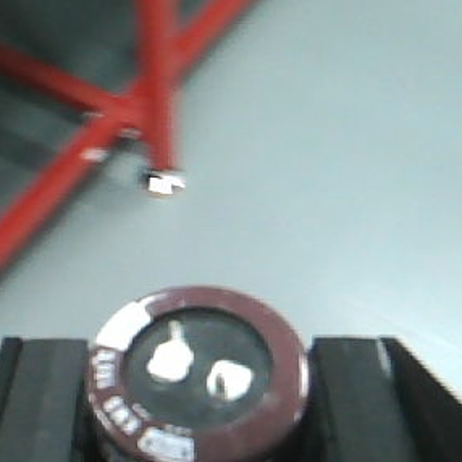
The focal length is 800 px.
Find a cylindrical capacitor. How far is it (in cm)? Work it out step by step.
Location: (196, 370)
Edge pixels: (99, 439), (296, 439)
Size in pixels = 296 - 99 = 197 px
True size ~ 2.6 cm
Depth = focal length * true size / size in pixels = 800 * 2.6 / 197 = 10.6 cm
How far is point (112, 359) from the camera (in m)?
0.113
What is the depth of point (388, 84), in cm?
163.7
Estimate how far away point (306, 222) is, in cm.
140.1
